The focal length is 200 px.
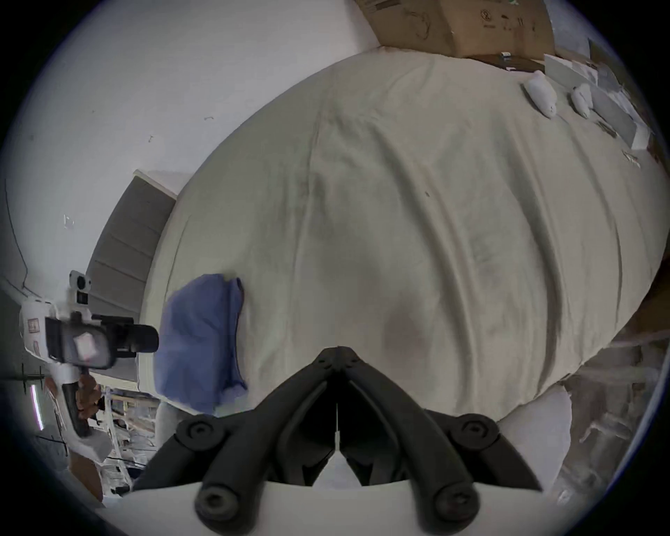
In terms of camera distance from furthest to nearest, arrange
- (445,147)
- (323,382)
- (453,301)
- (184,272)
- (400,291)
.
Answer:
(184,272)
(445,147)
(400,291)
(453,301)
(323,382)

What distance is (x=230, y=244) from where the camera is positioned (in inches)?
11.24

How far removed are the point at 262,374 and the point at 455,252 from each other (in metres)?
0.206

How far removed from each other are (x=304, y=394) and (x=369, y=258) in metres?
0.120

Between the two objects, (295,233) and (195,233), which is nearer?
(295,233)

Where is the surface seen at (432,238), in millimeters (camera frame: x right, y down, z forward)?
(76, -24, 141)

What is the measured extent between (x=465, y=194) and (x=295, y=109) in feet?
1.710

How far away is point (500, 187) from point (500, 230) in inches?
1.76

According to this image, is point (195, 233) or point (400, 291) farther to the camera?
point (195, 233)

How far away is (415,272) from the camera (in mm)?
140

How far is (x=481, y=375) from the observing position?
0.305ft

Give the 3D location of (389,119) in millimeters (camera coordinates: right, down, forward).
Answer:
(76, -208, 220)

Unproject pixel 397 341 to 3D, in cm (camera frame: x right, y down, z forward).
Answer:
(4.4, 5.1, 12.9)

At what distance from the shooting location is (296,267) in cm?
19.8

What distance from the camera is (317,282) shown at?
17.9 cm

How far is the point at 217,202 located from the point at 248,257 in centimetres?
26.5

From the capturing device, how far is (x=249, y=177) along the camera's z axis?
35.4 centimetres

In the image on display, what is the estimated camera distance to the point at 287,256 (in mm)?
211

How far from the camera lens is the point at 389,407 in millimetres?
54

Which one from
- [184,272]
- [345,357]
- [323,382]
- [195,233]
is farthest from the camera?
[195,233]

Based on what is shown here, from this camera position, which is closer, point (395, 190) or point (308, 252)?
point (395, 190)

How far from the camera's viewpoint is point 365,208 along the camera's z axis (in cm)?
18.3

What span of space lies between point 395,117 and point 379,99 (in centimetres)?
8.9
